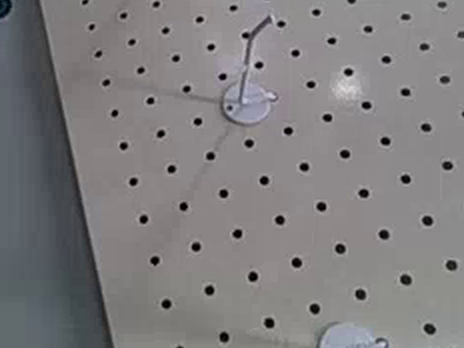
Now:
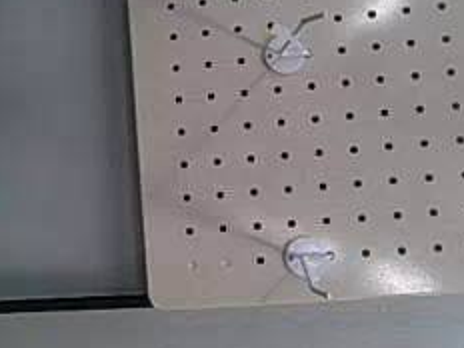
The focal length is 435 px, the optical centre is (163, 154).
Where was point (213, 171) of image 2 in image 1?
[193, 260]
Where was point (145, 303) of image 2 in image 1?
out of view
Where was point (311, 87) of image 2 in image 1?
[287, 132]
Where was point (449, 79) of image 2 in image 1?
[445, 87]
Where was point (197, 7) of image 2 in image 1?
[135, 76]
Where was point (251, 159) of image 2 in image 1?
[237, 233]
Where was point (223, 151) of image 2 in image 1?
[200, 231]
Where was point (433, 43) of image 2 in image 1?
[410, 53]
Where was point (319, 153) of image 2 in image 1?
[321, 207]
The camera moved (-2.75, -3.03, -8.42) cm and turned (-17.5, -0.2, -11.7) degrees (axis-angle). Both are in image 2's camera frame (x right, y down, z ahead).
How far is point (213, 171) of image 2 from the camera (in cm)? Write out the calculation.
In image 1: (193, 260)
Lens distortion: small
Without the rotation = (193, 260) rotated by (17.5, 0.2, 11.7) degrees = (186, 130)
Parallax in y = 130 - 171 = -41 px
Pixels from centre = 130 - 154 = -24 px
Depth = (focal length × move down - pixels from centre × move ahead) / parallax = (435 × (-3.03) - (-24) × (-8.42)) / (-41) = (-1318.05 - 202.08) / (-41) = -1520.13 / (-41) = 37.1 cm
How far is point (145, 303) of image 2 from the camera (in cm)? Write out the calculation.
In image 1: out of view, so can't triangulate
Depth by eye ≈ 38.2 cm
